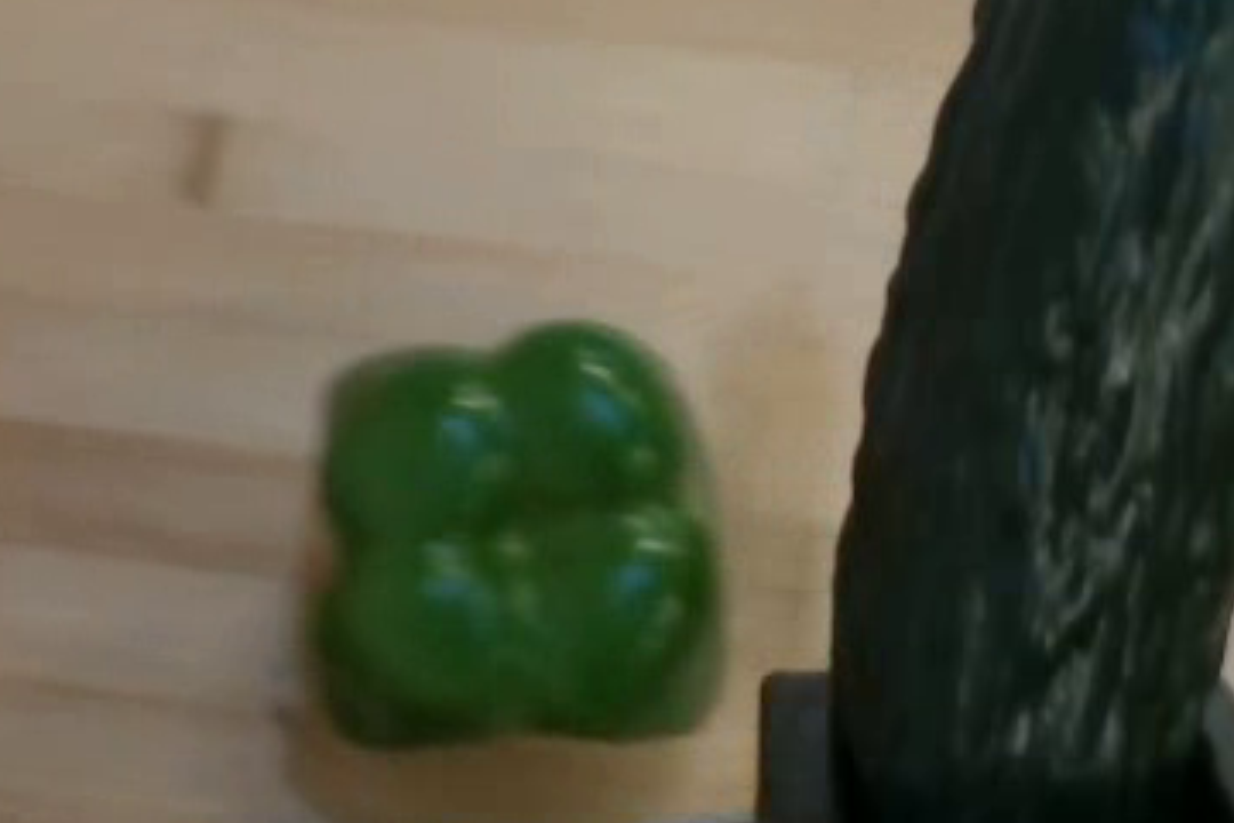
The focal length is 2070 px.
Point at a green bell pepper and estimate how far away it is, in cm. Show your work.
Location: (526, 581)
Edge pixels: (509, 346), (521, 729)
Size in pixels = √((521 - 509)² + (729 - 346)²) = 383 px
Physical size ≈ 5.5 cm
Distance = focal length · physical size / size in pixels = 2070 · 5.5 / 383 = 29.7 cm
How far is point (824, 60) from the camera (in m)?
0.410
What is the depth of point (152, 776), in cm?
35.6
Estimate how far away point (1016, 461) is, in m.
0.148
